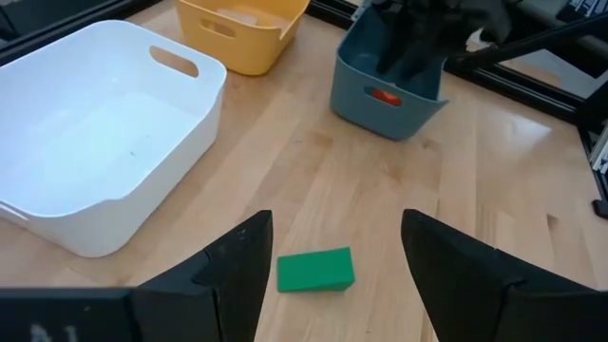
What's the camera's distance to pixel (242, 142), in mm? The estimated depth of pixel (242, 142) from the camera is 345 mm.
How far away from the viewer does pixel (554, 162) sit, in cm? From the viewpoint of this photo, pixel (554, 162) is 45.4 cm away.
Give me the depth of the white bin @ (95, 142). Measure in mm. The white bin @ (95, 142) lies at roughly 298 mm from the camera.
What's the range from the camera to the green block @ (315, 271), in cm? The estimated depth of the green block @ (315, 271) from the camera is 25.8 cm.
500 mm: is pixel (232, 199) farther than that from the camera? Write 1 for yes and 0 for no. 0
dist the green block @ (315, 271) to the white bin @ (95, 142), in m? As the crow flies, the green block @ (315, 271) to the white bin @ (95, 142) is 0.244 m.
